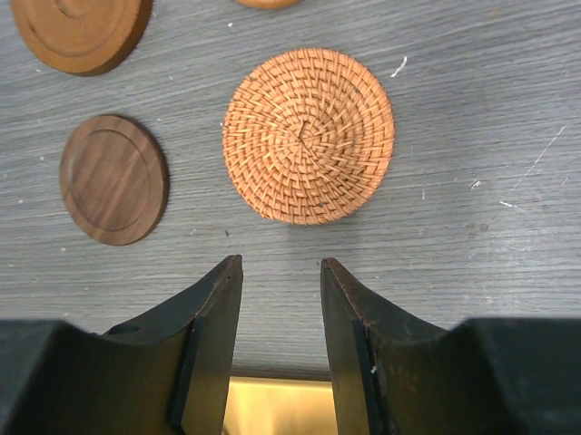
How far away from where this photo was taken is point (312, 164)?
7.86 inches

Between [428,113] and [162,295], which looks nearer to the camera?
[428,113]

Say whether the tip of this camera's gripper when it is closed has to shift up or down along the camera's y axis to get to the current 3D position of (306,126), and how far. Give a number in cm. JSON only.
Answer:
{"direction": "up", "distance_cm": 7.1}

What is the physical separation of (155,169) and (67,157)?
74 millimetres

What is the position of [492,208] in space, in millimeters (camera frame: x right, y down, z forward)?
(106, -6, 181)

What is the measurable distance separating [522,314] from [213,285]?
16.6cm

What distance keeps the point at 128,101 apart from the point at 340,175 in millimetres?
152

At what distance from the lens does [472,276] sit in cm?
18.8

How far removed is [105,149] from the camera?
9.47 inches

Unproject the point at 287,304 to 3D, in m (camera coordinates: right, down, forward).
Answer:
(0.001, 0.051, 0.222)

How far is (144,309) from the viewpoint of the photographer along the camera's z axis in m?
0.256

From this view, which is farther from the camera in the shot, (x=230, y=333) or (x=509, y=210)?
(x=509, y=210)

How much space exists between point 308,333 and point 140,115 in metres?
0.179

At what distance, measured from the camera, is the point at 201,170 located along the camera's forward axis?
228mm

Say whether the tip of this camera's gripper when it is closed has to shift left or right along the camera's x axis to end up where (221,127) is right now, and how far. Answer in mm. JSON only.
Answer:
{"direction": "left", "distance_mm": 37}

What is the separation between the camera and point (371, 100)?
184mm

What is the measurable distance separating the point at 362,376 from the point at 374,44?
175mm

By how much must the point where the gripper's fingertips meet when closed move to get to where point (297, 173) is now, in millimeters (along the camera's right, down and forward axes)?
(9, -45, 54)

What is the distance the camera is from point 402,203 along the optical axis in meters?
0.194

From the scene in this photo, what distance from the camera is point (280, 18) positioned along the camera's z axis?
20.0 centimetres

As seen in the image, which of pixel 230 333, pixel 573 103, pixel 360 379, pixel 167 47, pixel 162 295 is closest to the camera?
pixel 360 379

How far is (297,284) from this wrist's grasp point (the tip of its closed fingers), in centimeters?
7.3

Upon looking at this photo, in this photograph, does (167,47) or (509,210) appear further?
(167,47)

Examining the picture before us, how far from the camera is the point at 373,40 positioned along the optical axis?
0.187 metres

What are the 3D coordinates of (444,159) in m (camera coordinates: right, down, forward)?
(0.083, -0.033, 0.185)

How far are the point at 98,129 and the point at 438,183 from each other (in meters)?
0.218

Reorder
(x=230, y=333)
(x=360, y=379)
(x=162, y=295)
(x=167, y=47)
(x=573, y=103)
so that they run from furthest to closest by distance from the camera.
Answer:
(x=162, y=295) > (x=167, y=47) > (x=573, y=103) > (x=230, y=333) > (x=360, y=379)
